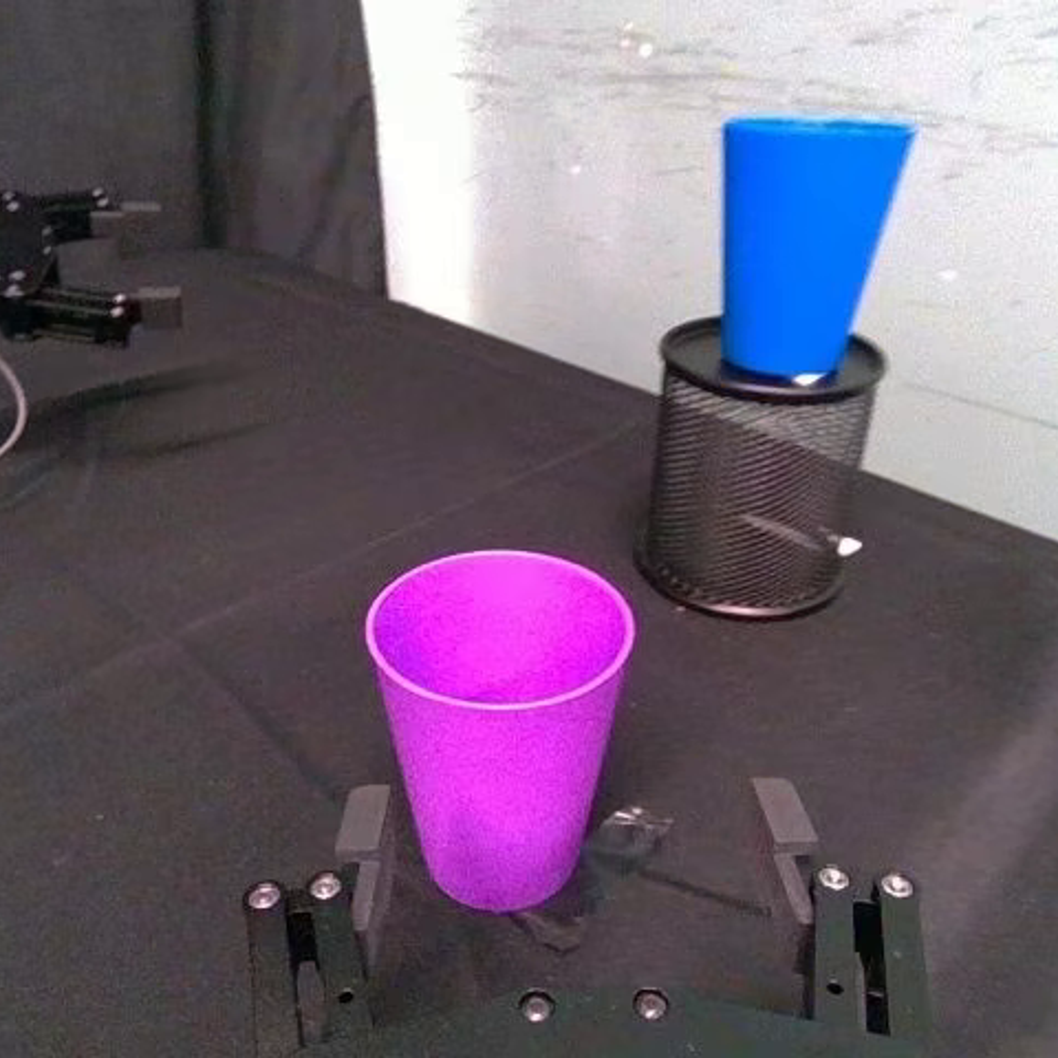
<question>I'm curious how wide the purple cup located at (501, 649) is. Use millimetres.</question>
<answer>53</answer>
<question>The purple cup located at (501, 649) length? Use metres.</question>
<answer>0.093</answer>
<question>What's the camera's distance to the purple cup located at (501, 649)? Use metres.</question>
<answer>0.253</answer>
